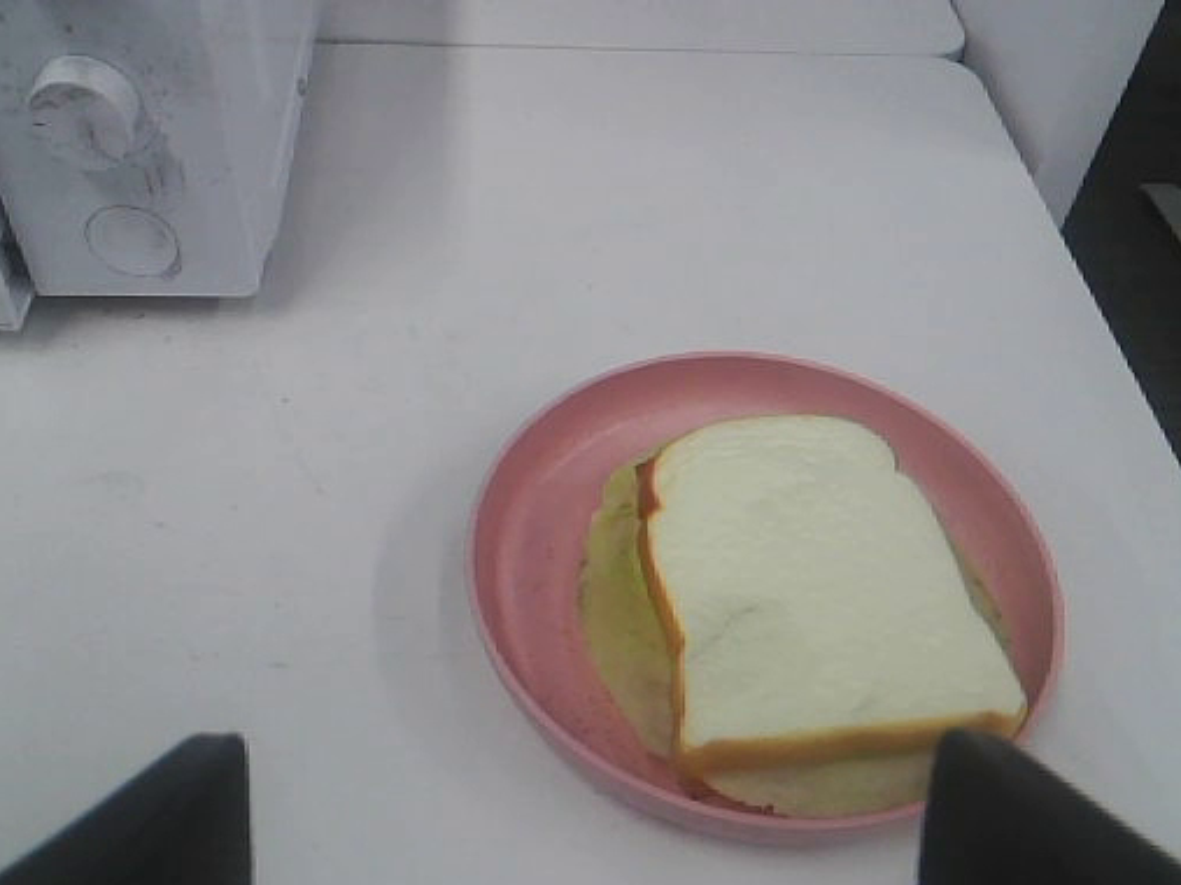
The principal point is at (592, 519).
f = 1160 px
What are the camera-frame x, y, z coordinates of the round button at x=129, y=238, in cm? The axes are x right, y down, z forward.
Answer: (-19.0, -11.3, 48.0)
